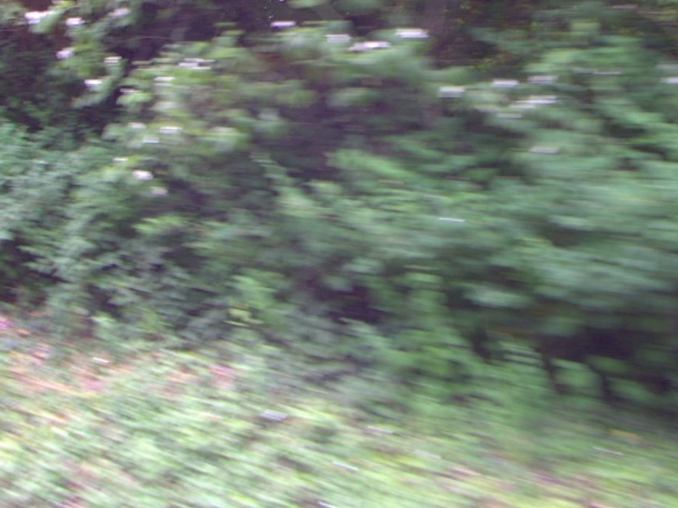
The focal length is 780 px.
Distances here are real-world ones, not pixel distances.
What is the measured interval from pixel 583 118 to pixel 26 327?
9.27 feet

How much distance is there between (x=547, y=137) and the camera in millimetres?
3212

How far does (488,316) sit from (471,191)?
47 cm

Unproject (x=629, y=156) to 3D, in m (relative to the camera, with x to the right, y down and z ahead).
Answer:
(1.11, -0.36, 3.14)

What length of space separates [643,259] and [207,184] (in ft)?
6.37

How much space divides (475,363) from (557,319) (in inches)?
13.6

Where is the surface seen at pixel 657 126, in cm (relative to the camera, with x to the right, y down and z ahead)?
(124, -48, 320)

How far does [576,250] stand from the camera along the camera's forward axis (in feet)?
9.76

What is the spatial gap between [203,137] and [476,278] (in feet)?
4.27

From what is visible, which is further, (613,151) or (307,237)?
(307,237)

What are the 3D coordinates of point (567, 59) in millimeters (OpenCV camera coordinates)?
(896, -745, 3196)

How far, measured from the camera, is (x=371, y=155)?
3667 mm

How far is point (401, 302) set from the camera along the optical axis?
3039mm

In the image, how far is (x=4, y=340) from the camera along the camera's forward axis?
3.79 meters

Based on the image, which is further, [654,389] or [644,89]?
[644,89]

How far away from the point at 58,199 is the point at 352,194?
5.48ft

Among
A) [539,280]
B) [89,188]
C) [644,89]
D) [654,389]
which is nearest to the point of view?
[539,280]

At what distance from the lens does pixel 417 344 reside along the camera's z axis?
3.42 m

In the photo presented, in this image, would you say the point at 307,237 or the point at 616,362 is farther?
the point at 307,237

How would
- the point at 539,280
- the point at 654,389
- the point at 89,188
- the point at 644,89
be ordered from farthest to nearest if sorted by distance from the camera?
the point at 89,188 > the point at 644,89 > the point at 654,389 > the point at 539,280

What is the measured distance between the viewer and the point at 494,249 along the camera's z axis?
2915 millimetres

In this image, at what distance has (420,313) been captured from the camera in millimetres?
3116

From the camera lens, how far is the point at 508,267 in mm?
2885
